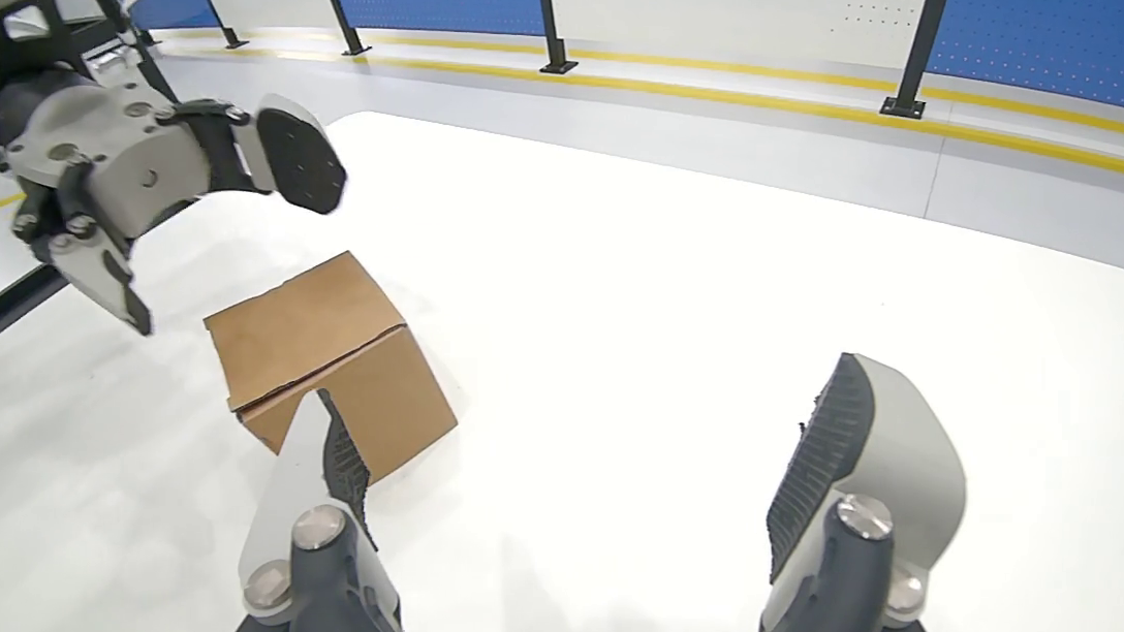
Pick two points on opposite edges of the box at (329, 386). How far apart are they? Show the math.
True span ≈ 11.1 cm
Opposite edges: (278, 287), (377, 479)
Apparent span = sqrt((377 - 278)^2 + (479 - 287)^2) = 216 px
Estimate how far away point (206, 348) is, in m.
0.36
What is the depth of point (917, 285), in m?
0.32
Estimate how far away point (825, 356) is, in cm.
29.4
